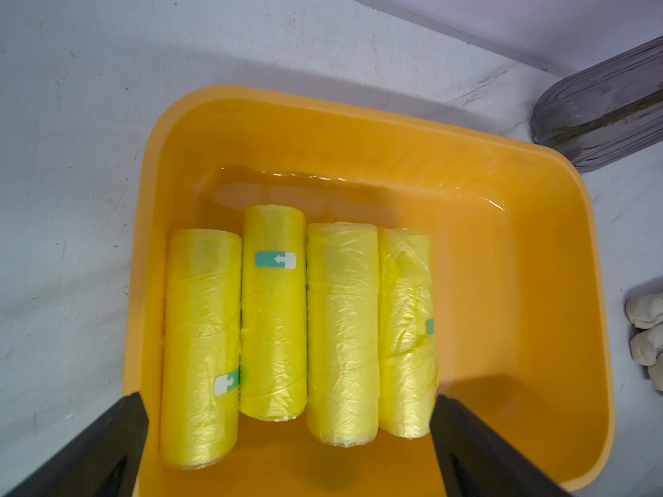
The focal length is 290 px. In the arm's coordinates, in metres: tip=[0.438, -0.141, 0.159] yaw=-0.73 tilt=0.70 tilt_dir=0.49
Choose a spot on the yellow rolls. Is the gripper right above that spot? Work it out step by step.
Yellow rolls: pixel (342, 332)
Spot straight below the gripper: (262, 364)
Error right in the picture ≈ 0.049 m
Error up in the picture ≈ 0.017 m
Picture right, in the arm's axes = (cos(yaw), sin(yaw)) = (cos(-0.73), sin(-0.73)) = (0.745, -0.667)
Picture up, in the arm's axes = (-sin(yaw), cos(yaw)) = (0.667, 0.745)
Move = error right · picture right + error up · picture up = 0.049 · (0.745, -0.667) + 0.017 · (0.667, 0.745) = (0.048, -0.020) m
New position = tip + move = (0.438, -0.141) + (0.048, -0.020) = (0.486, -0.161) m
Distance to move = √(0.048² + (-0.020)²) = 0.052 m
Lined up (within 0.02 m)? 0.052 ≥ 0.02, so no
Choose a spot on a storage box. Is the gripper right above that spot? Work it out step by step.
Storage box: pixel (339, 133)
Spot straight below the gripper: (262, 364)
Error right in the picture ≈ 0.049 m
Error up in the picture ≈ 0.147 m
Picture right, in the arm's axes = (cos(yaw), sin(yaw)) = (cos(-0.73), sin(-0.73)) = (0.745, -0.667)
Picture up, in the arm's axes = (-sin(yaw), cos(yaw)) = (0.667, 0.745)
Move = error right · picture right + error up · picture up = 0.049 · (0.745, -0.667) + 0.147 · (0.667, 0.745) = (0.135, 0.077) m
New position = tip + move = (0.438, -0.141) + (0.135, 0.077) = (0.573, -0.064) m
Distance to move = √(0.135² + 0.077²) = 0.155 m
Lined up (within 0.02 m)? 0.155 ≥ 0.02, so no
